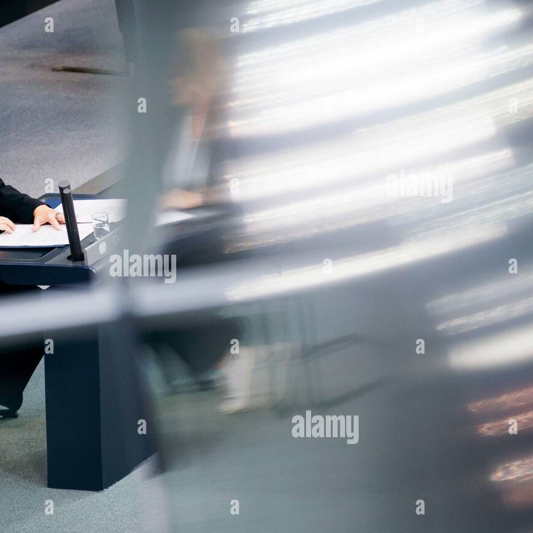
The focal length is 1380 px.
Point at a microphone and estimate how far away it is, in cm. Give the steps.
Location: (70, 222)
Opposite edges: (62, 181), (78, 260)
Span in the image = √((78 − 62)² + (260 − 181)²) = 81 px
Real span ≈ 23.0 cm
Depth = focal length × real span / span in the image = 1380 × 23.0 / 81 = 391.9 cm
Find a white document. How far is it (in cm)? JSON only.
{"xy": [36, 237], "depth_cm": 425.9}
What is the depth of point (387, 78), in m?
1.853
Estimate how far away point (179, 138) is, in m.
1.854
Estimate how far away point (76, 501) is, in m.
4.233
